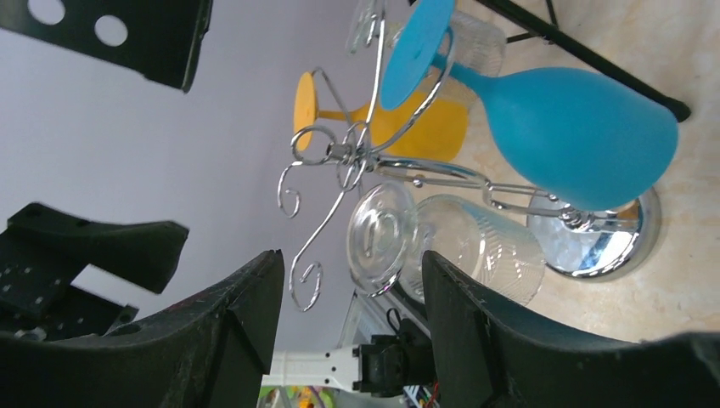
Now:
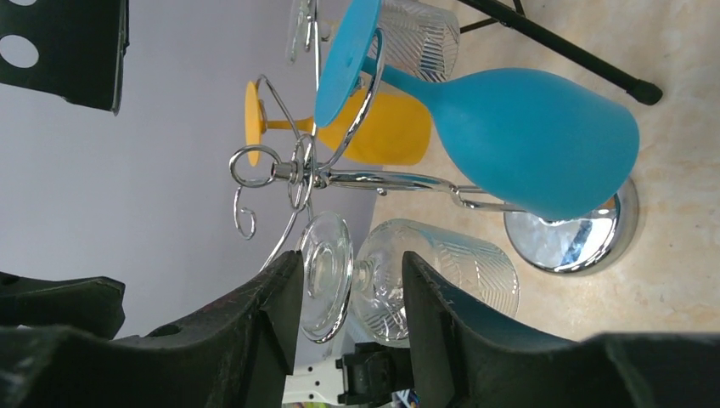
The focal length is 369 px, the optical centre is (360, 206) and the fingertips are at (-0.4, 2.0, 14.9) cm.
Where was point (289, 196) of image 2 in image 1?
[338, 177]
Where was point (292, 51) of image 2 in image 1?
[354, 45]
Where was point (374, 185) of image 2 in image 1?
[414, 174]
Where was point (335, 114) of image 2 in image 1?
[405, 98]
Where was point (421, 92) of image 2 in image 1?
[477, 84]
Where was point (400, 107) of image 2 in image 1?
[442, 108]
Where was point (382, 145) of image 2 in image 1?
[422, 141]
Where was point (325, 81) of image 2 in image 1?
[391, 71]
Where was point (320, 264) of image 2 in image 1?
[379, 228]
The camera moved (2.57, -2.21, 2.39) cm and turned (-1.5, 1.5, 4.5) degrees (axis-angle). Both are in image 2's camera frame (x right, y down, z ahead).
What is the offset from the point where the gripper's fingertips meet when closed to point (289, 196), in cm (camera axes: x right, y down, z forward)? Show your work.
Same point in image 1: (338, 177)
Lens distortion: small
Without the rotation = (338, 177) rotated by (1.5, -1.5, -4.5) degrees = (326, 169)
Disparity in x = 326 - 289 = 37 px
Pixels from centre = 326 - 360 = -34 px
Depth = (focal length · move right - pixels from centre · move ahead) / disparity = (369 · 2.57 - (-34) · 2.39) / 37 = (948.33 - (-81.26)) / 37 = 1029.59 / 37 = 27.8 cm
Right of the camera = (x - centre x) · depth / focal length = (289 - 360) · 27.8 / 369 = -5.3 cm
Down from the camera = (y - centre y) · depth / focal length = (196 - 206) · 27.8 / 369 = -0.8 cm
Offset = (right, down, depth) - fingertips = (-5.3, -0.8, 27.8) - (-0.4, 2.0, 14.9) = (-4.9, -2.8, 12.9) cm
Between the fingers? no
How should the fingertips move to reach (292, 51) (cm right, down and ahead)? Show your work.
Same point in image 1: (354, 45)
Lens distortion: small
Without the rotation = (354, 45) rotated by (1.5, -1.5, -4.5) degrees = (331, 35)
Disparity in x = 331 - 292 = 39 px
Pixels from centre = 331 - 360 = -29 px
Depth = (focal length · move right - pixels from centre · move ahead) / disparity = (369 · 2.57 - (-29) · 2.39) / 39 = (948.33 - (-69.31)) / 39 = 1017.64 / 39 = 26.1 cm
Right of the camera = (x - centre x) · depth / focal length = (292 - 360) · 26.1 / 369 = -4.8 cm
Down from the camera = (y - centre y) · depth / focal length = (51 - 206) · 26.1 / 369 = -11.0 cm
Offset = (right, down, depth) - fingertips = (-4.8, -11.0, 26.1) - (-0.4, 2.0, 14.9) = (-4.4, -13.0, 11.2) cm
Between the fingers? no
